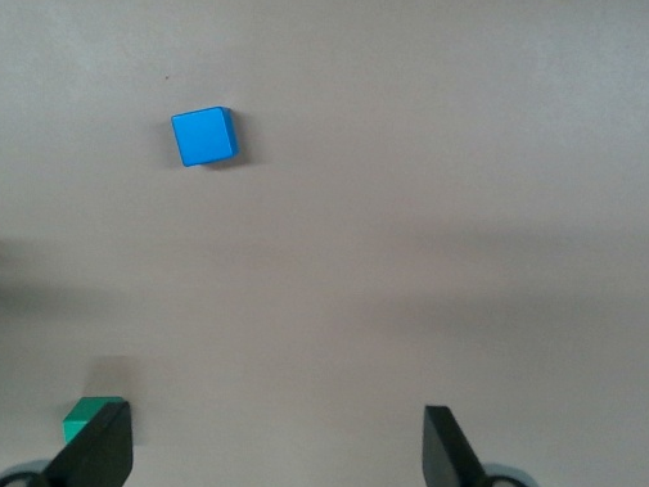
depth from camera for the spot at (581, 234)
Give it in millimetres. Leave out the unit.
562

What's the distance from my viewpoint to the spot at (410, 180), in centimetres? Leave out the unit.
53.9

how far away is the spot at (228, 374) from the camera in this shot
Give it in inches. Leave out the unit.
23.1

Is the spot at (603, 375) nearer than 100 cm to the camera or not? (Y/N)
Y

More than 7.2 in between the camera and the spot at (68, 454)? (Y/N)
N

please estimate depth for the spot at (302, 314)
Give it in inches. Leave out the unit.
22.5

